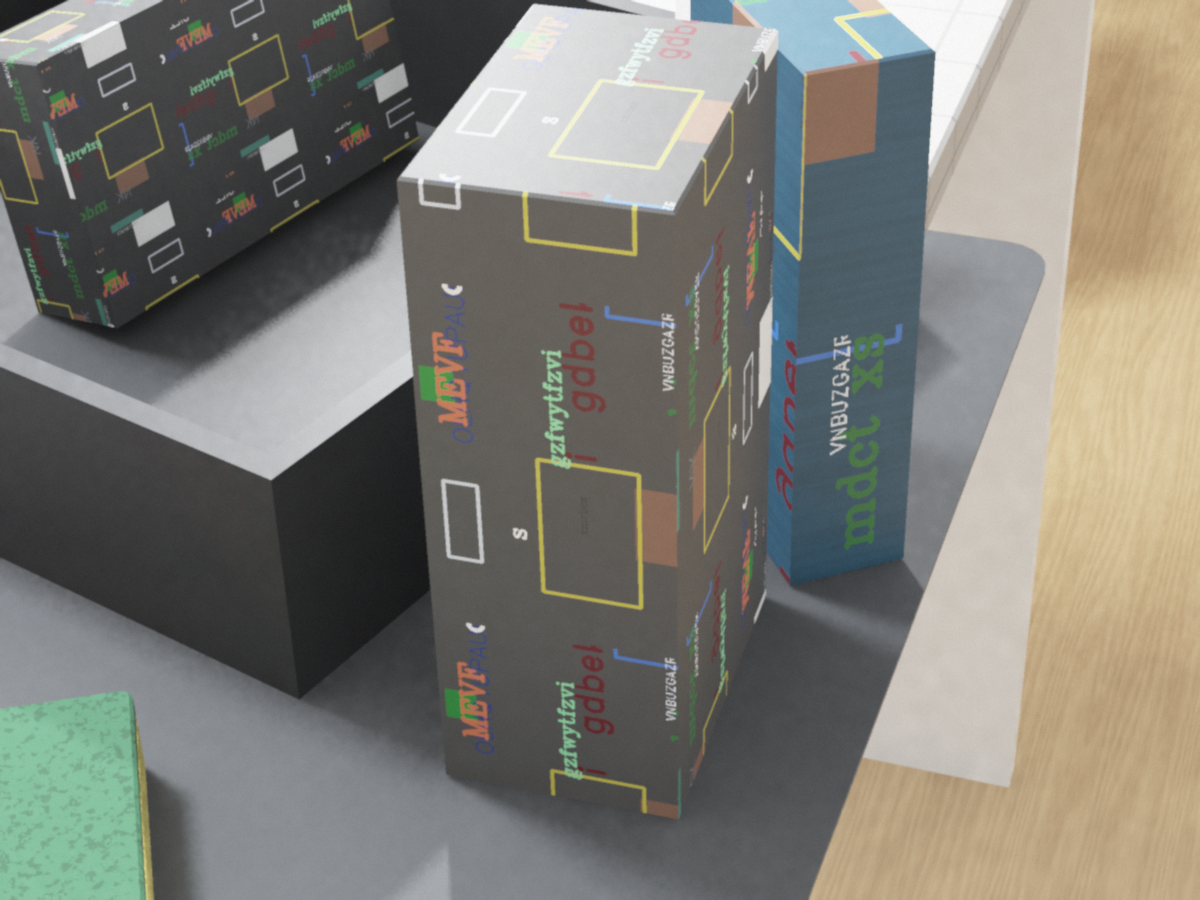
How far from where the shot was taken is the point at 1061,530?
179.6 cm

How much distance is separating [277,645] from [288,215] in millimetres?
255

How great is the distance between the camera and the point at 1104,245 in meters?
2.156

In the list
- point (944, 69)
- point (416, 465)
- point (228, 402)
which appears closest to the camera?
point (416, 465)

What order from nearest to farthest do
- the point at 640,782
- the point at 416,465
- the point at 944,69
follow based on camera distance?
the point at 640,782 < the point at 416,465 < the point at 944,69

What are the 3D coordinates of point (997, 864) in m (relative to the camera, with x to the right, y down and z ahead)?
(0.258, 0.269, 1.502)

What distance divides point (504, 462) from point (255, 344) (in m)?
0.262

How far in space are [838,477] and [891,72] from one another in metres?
0.125

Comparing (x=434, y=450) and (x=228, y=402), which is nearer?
(x=434, y=450)

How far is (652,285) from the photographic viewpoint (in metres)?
0.509

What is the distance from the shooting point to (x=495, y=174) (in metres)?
0.513

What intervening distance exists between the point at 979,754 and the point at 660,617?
40.66 inches

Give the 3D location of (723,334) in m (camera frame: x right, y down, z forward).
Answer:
(0.030, -0.028, 0.563)

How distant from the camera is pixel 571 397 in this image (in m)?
0.533

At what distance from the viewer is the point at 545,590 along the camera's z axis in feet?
1.863

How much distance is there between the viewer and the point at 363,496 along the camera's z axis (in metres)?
0.637

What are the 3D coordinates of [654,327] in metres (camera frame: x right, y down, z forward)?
(0.012, -0.027, 0.515)

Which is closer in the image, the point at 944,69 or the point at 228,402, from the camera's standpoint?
the point at 228,402

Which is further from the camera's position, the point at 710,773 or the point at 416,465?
the point at 416,465

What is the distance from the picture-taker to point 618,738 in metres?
0.589

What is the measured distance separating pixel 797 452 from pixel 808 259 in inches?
2.45

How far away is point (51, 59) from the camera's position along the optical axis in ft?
2.447

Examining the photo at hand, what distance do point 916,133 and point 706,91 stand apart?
8.4 cm
